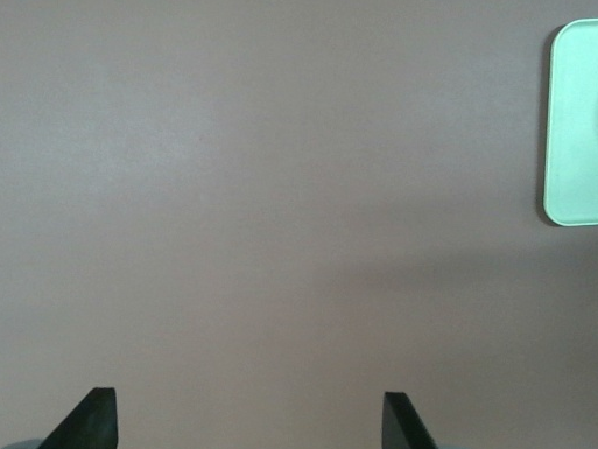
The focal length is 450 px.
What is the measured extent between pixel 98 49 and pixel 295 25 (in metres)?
0.257

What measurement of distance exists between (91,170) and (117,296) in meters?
0.177

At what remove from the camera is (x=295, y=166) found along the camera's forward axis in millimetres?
613

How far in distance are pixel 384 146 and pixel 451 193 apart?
0.114 metres

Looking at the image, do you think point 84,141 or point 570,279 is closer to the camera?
point 84,141

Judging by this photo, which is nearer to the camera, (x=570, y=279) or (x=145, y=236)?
(x=145, y=236)

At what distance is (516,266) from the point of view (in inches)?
25.44

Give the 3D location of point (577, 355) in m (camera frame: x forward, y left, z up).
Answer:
(0.667, -0.408, -0.192)

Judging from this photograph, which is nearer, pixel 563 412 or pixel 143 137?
pixel 143 137

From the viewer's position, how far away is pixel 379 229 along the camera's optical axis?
0.630m

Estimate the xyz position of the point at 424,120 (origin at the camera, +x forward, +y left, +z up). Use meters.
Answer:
(0.615, -0.167, 0.138)

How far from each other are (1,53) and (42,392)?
1.550 feet

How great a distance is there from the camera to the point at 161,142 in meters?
0.600

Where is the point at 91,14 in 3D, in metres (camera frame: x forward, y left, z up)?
(0.577, 0.266, 0.269)

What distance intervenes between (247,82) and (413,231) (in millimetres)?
300

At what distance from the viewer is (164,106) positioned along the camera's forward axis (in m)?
0.595

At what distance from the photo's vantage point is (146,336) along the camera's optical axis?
63.0 cm

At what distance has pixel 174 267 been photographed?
62.1cm

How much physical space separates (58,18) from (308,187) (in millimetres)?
388

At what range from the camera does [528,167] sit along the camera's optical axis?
2.070 ft

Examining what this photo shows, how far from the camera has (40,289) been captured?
2.016 feet
